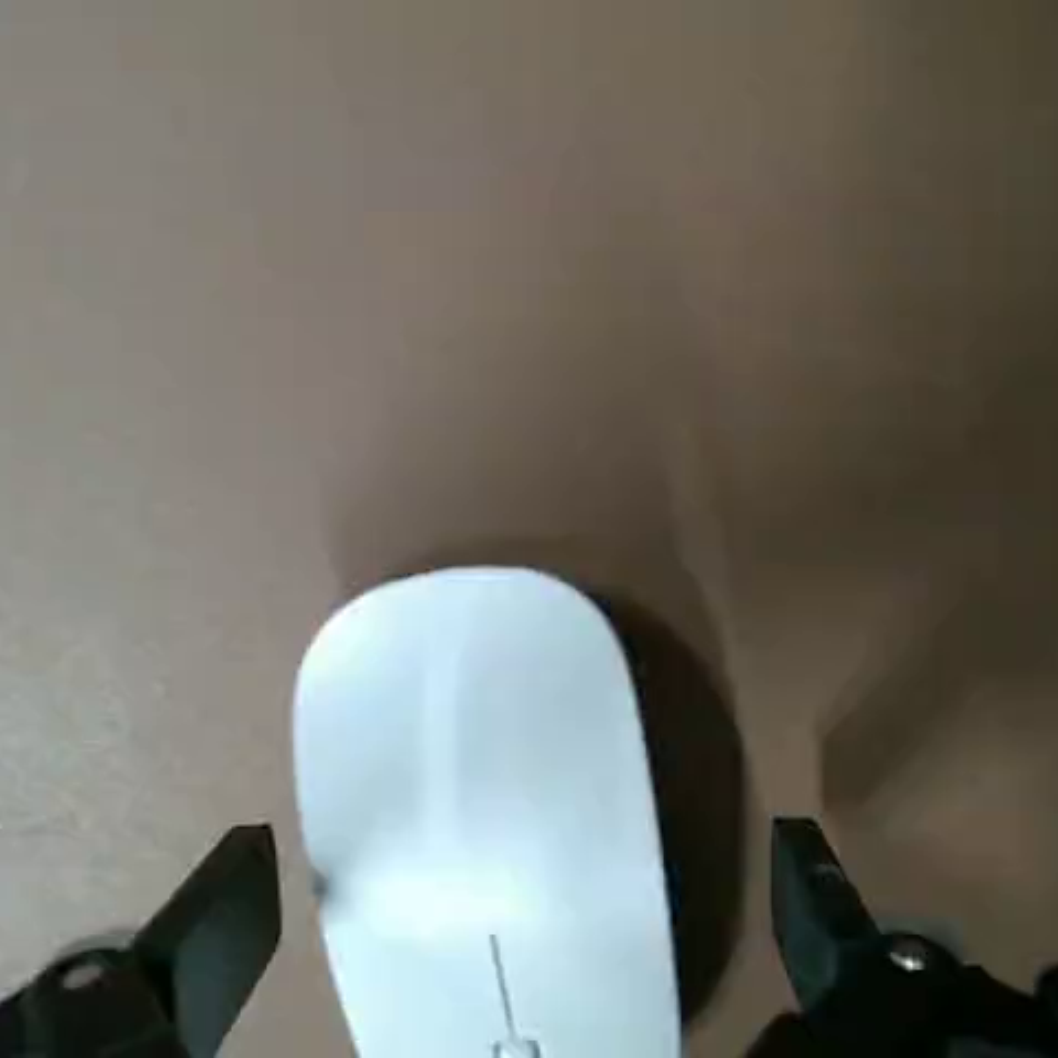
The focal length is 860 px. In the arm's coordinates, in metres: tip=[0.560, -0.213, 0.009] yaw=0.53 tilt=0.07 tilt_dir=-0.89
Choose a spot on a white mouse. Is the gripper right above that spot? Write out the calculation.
White mouse: pixel (474, 794)
Going straight down, the gripper lands at: (531, 831)
Error right in the picture ≈ -0.008 m
Error up in the picture ≈ 0.015 m
Picture right, in the arm's axes = (cos(yaw), sin(yaw)) = (cos(0.53), sin(0.53)) = (0.863, 0.506)
Picture up, in the arm's axes = (-sin(yaw), cos(yaw)) = (-0.506, 0.863)
Move = error right · picture right + error up · picture up = -0.008 · (0.863, 0.506) + 0.015 · (-0.506, 0.863) = (-0.014, 0.009) m
Goal = tip + move = (0.560, -0.213) + (-0.014, 0.009) = (0.546, -0.204) m
Distance to move = √((-0.014)² + 0.009²) = 0.017 m
Lined up (within 0.02 m)? 0.017 < 0.02, so yes
